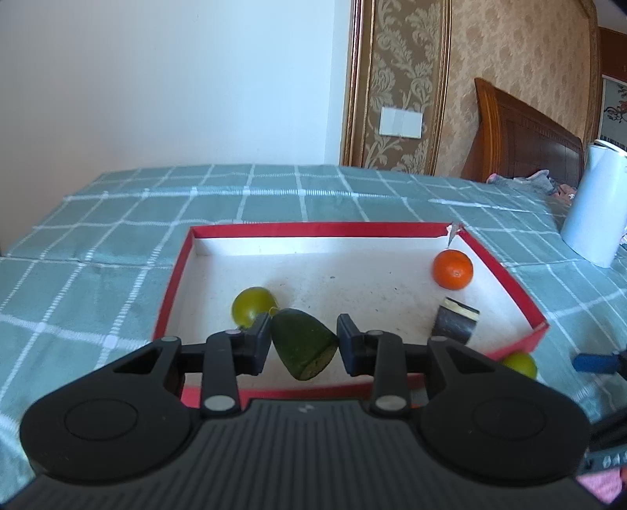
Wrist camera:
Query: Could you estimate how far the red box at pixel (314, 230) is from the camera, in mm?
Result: I'd say 308 millimeters.
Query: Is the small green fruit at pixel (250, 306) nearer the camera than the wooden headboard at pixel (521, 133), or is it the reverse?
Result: The small green fruit, I think.
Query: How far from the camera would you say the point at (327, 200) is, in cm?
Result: It's roughly 45.7 centimeters from the lens.
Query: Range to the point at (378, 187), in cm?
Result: The point at (378, 187) sits about 53.2 centimeters away.
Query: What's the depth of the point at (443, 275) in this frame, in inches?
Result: Approximately 10.5 inches.
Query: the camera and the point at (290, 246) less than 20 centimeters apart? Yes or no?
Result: No.
